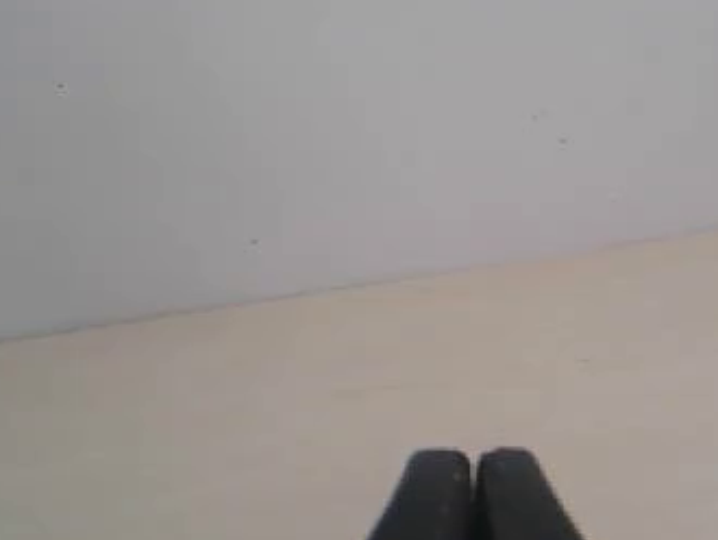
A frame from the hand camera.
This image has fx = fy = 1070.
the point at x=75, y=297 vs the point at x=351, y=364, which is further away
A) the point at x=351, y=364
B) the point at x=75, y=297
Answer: B
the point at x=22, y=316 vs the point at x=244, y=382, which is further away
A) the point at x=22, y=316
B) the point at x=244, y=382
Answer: A
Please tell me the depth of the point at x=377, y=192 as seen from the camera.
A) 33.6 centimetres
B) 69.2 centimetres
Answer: B
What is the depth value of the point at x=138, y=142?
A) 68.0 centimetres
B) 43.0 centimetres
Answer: A
